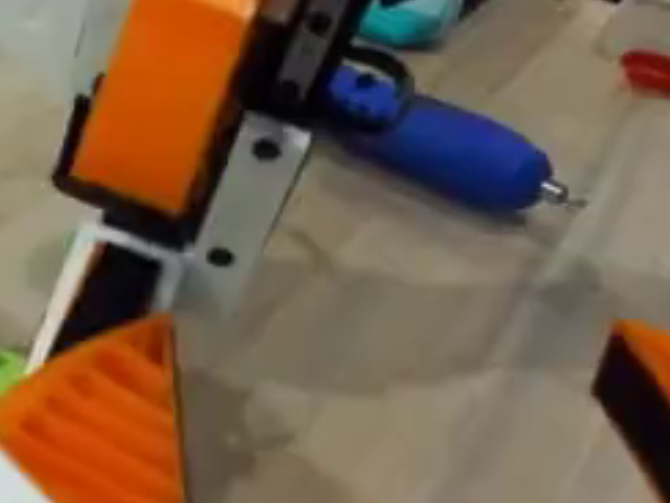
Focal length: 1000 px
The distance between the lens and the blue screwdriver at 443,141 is 0.556 m.
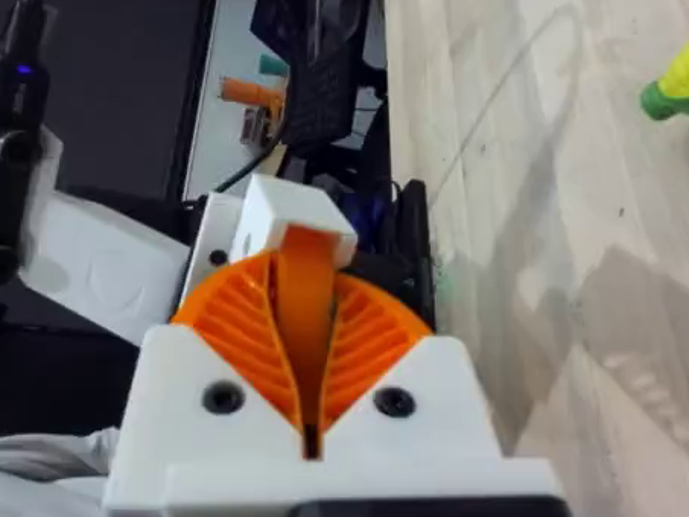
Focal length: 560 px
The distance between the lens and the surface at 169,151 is 2.438 m.
